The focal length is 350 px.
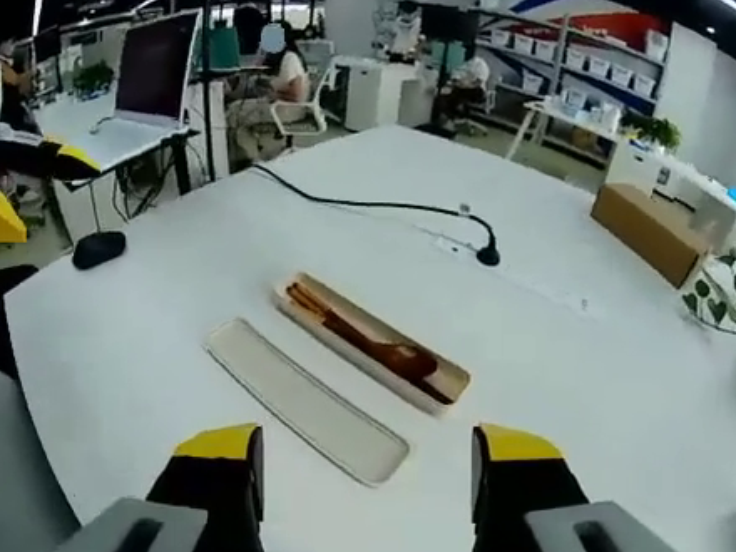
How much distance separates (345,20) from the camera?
5.317m

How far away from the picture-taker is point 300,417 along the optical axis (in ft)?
0.974

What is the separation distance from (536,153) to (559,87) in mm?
1596

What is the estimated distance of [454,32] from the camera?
3405 mm

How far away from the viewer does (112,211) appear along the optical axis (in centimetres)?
178.1

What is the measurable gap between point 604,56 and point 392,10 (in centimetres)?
370.1

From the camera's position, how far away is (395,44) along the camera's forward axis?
410.8 centimetres

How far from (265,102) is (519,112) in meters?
4.316

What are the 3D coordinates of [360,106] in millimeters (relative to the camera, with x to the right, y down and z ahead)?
(-75, -1869, 3585)

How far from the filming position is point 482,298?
17.78 inches

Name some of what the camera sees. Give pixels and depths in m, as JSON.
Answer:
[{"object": "case", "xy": [372, 340], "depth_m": 0.361}, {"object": "counter", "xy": [609, 383], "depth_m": 0.344}]

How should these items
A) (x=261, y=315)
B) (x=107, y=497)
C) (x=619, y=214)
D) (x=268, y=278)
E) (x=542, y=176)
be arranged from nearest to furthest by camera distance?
(x=107, y=497), (x=261, y=315), (x=268, y=278), (x=619, y=214), (x=542, y=176)

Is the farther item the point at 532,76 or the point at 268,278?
the point at 532,76

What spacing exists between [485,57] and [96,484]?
6.437m

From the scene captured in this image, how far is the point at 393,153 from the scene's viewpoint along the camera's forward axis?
2.894 feet

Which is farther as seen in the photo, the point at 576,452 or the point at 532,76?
the point at 532,76

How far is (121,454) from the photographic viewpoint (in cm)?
23.1

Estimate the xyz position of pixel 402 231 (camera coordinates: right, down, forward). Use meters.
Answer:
(0.055, -0.071, 0.563)
